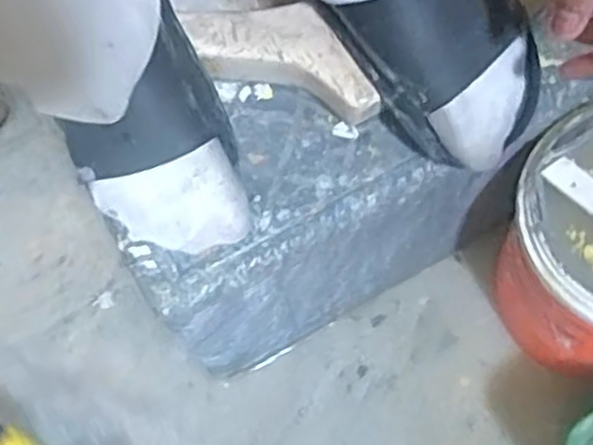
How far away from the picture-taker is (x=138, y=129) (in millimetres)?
484

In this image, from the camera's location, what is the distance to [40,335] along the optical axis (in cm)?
70.9

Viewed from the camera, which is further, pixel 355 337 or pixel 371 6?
pixel 355 337

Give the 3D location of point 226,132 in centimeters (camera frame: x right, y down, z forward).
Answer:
(-4.8, -6.1, 52.0)

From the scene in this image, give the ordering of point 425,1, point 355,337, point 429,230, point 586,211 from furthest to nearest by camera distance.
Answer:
1. point 355,337
2. point 429,230
3. point 586,211
4. point 425,1

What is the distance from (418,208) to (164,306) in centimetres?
20.0

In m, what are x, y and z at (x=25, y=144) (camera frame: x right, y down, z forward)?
(-0.283, -0.081, 0.799)

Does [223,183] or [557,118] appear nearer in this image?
[223,183]

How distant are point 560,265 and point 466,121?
4.89 inches

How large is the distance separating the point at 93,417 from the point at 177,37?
33.3cm

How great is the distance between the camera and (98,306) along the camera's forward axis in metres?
0.721

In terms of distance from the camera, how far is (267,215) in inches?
20.58

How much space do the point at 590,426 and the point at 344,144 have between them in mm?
273

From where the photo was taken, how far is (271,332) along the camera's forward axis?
626mm

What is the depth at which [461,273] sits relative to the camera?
2.327 feet

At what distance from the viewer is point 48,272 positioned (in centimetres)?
73.9

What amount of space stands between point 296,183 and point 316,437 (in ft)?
0.825

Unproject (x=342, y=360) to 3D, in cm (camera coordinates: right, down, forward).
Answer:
(4.3, 12.9, 68.0)

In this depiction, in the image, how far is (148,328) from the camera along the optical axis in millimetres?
698

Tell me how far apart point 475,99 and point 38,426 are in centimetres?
45.5

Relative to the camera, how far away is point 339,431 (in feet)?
2.142

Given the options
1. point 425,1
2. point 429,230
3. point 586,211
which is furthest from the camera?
point 429,230

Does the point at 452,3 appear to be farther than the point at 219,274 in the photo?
No
